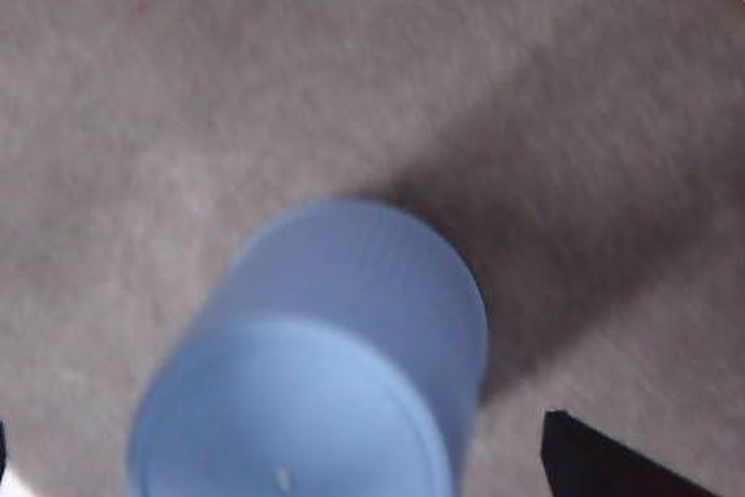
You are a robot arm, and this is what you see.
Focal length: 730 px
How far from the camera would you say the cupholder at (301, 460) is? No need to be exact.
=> 12 centimeters, roughly.
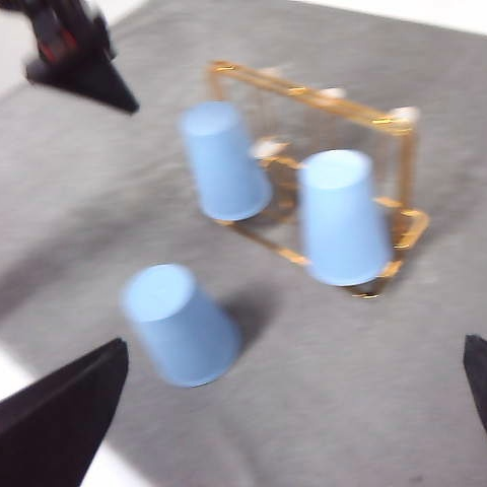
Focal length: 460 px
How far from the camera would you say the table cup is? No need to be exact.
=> 38 centimeters, roughly.
